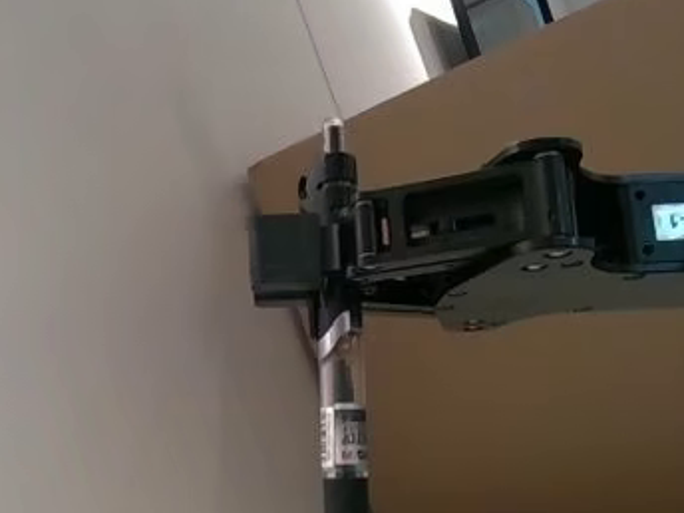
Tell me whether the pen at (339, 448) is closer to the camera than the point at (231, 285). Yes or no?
Yes.
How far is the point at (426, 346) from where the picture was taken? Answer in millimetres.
869mm.
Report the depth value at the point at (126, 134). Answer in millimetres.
803mm.
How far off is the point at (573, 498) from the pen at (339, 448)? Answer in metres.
0.71m.
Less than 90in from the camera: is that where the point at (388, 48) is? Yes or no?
Yes.
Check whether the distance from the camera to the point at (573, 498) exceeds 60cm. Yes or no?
Yes.
